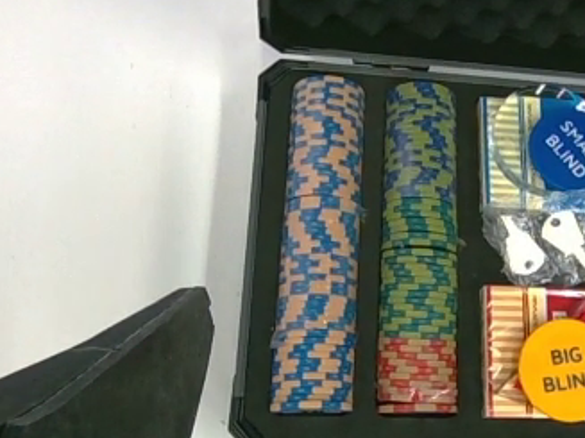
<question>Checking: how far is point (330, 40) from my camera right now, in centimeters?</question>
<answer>approx. 38 cm</answer>
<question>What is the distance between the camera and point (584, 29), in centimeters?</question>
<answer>approx. 37 cm</answer>
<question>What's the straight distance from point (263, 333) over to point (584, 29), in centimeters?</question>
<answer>approx. 24 cm</answer>
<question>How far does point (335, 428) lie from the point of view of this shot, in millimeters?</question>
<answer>approx. 333 mm</answer>
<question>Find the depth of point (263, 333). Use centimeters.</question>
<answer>approx. 35 cm</answer>
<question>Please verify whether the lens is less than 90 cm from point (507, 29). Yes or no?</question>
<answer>yes</answer>
